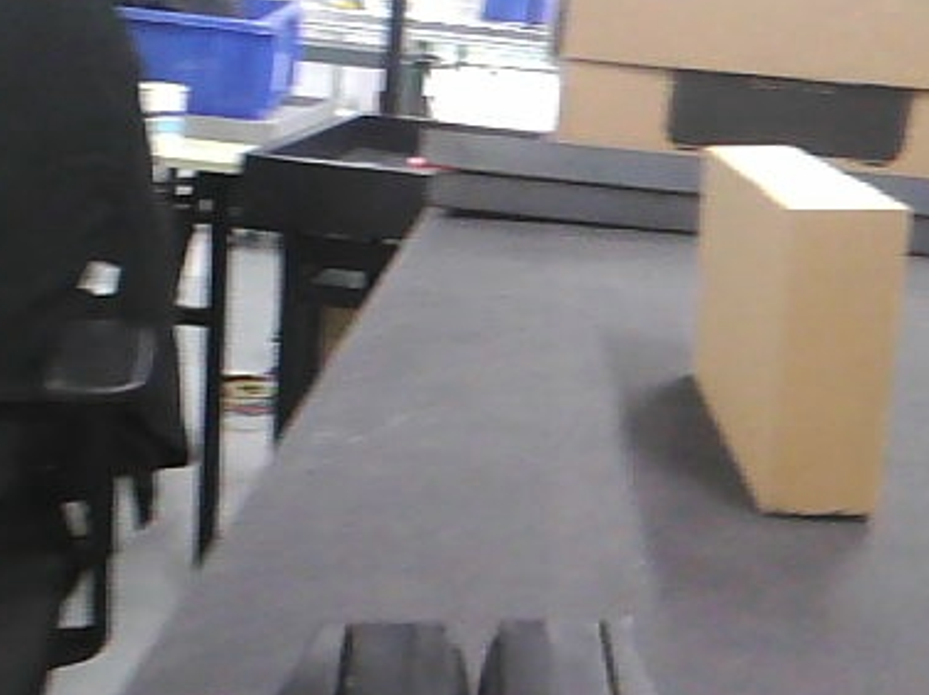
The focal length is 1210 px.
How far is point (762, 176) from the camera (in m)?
0.614
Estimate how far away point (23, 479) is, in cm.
123.8
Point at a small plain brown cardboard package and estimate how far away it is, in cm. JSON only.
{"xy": [802, 245], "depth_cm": 53.6}
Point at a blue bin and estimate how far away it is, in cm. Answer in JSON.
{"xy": [237, 62], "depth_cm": 189.1}
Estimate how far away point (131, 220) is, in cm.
128.5
